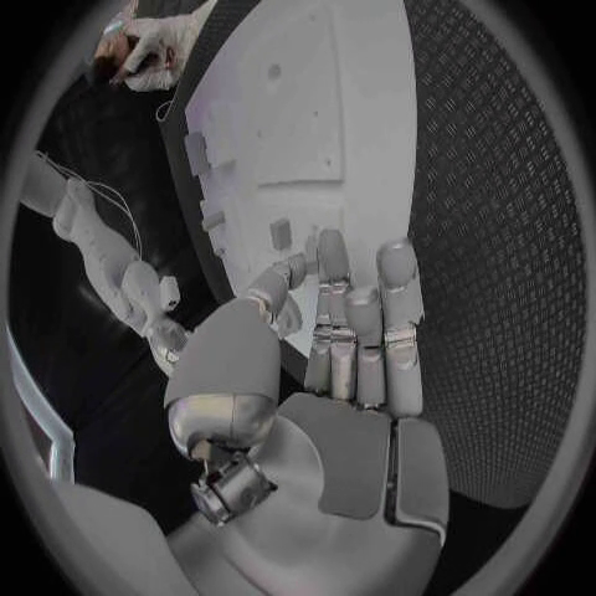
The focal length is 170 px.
<question>In this photo, does the surface at x=433, y=337 lie less than 5 cm from the point the shot was taken from?</question>
<answer>No</answer>
<question>which one closer to camera, the surface at x=443, y=316 or the surface at x=211, y=194?</question>
<answer>The surface at x=443, y=316</answer>
<question>At what distance from the camera does the surface at x=432, y=284 appear, in cm?</question>
<answer>10.3 cm</answer>
<question>What's the depth of the surface at x=292, y=135 in this frame, in cm?</question>
<answer>11.2 cm</answer>
<question>Need to know the nearer one: the surface at x=320, y=176 or the surface at x=175, y=175.</question>
<answer>The surface at x=320, y=176</answer>
<question>Roughly how far is the surface at x=211, y=194 from the surface at x=175, y=175 in the actual scene, in cm?</question>
<answer>32.0 cm</answer>
<question>Please compute the straight-line distance between the surface at x=292, y=135 and the surface at x=320, y=176. [cm]</question>
<answer>3.9 cm</answer>
